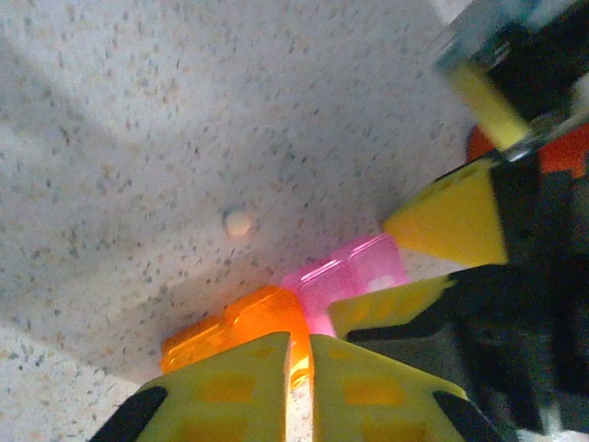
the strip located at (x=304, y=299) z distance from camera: 15.1 cm
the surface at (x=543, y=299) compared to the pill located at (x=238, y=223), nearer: The surface at (x=543, y=299)
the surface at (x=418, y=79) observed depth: 21.3 cm
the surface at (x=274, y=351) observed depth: 7.5 cm
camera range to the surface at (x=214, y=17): 16.1 cm
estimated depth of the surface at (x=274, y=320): 14.4 cm
